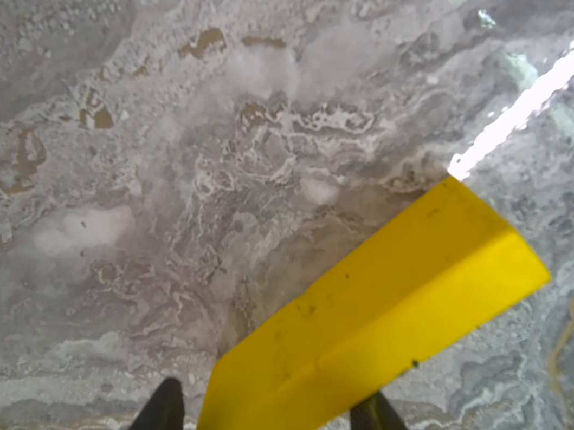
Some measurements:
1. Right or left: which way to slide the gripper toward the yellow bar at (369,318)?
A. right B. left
A
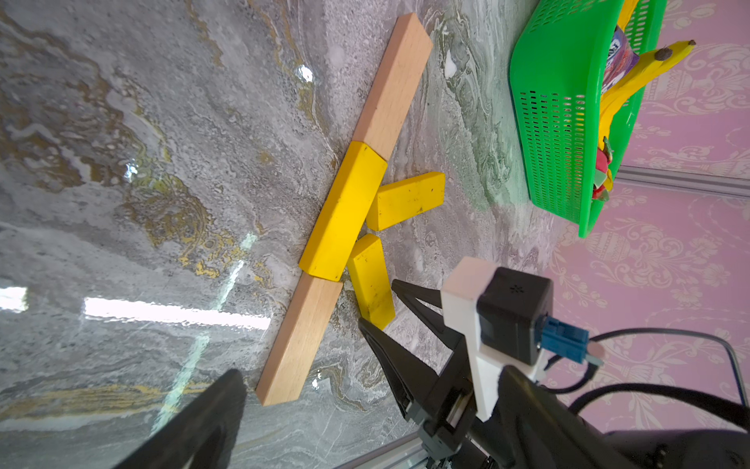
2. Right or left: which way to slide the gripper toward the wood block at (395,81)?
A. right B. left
A
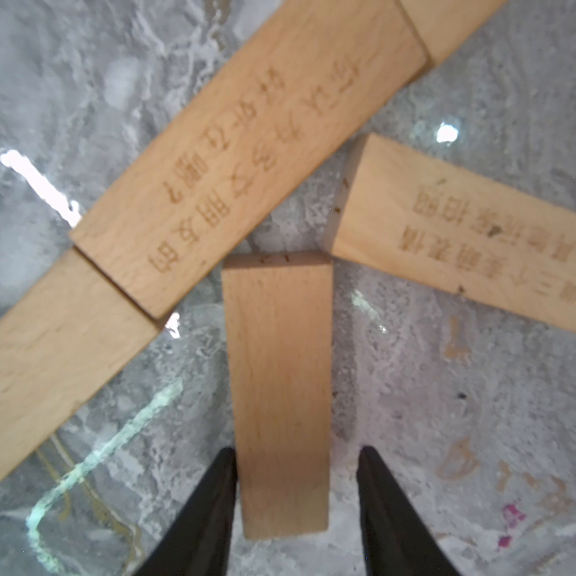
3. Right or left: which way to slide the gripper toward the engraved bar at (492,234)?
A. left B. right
B
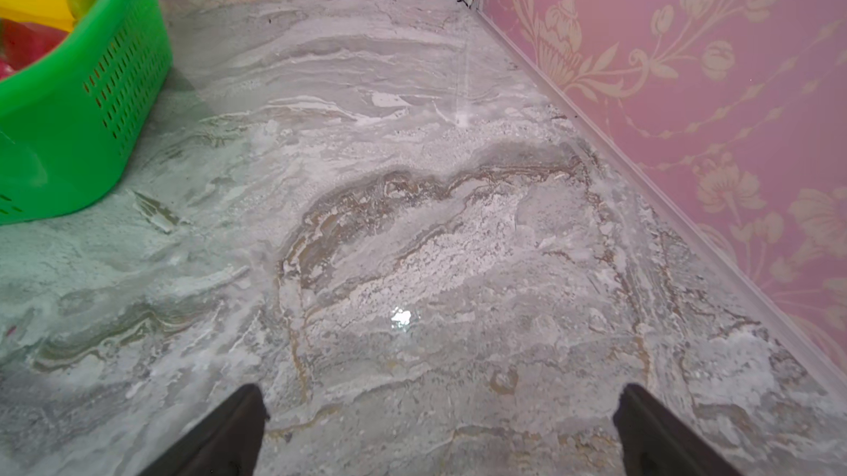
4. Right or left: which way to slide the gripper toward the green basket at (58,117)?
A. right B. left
B
